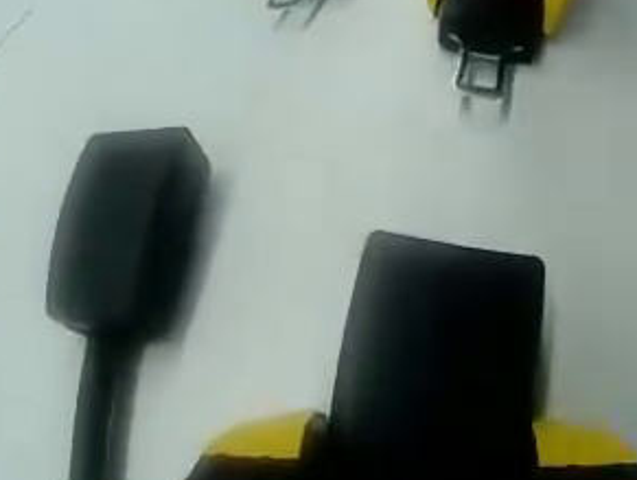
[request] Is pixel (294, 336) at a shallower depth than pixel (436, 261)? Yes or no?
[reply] No
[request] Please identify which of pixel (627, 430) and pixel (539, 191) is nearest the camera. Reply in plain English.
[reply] Pixel (627, 430) is closest.
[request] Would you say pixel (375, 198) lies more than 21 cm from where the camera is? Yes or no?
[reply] No
